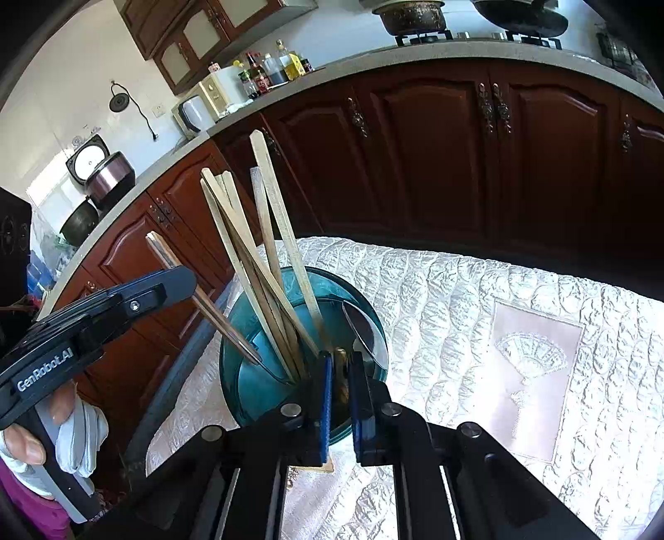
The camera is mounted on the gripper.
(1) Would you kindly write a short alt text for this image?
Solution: Robotic gripper over a teal utensil container in a kitchen.
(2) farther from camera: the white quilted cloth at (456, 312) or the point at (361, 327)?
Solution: the white quilted cloth
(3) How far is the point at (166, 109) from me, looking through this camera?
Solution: 1068 millimetres
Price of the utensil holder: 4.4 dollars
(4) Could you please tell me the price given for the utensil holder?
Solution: 4.4 dollars
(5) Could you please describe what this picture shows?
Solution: A black gripper reaches toward a teal container of wooden sticks and utensils on a shiny, quilted table covering, in a kitchen with dark reddish-brown cabinets.
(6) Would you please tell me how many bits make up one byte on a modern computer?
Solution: Eight bits
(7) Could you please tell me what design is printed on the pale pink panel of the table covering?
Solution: A fan design
